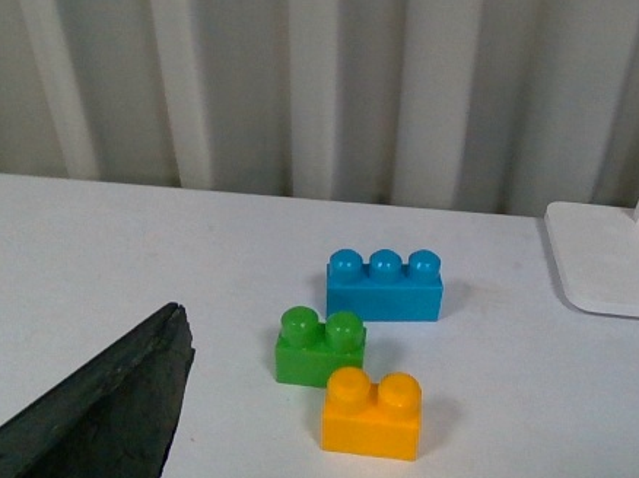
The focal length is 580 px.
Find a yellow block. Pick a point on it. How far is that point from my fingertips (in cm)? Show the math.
Where the fingertips would meet: pixel (421, 339), depth ≈ 10.2 cm
Yellow block: pixel (369, 420), depth ≈ 36.8 cm
Forward = object depth − fingertip depth = 36.8 − 10.2 = 26.6 cm
Right of the fingertips ≈ -0.9 cm
Down from the fingertips ≈ 10.8 cm
Total distance = √(forward² + right² + down²) = √(26.6² + (-0.9)² + 10.8²) = 28.7 cm
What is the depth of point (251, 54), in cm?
64.4
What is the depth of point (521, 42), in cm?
62.6
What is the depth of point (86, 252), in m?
0.56
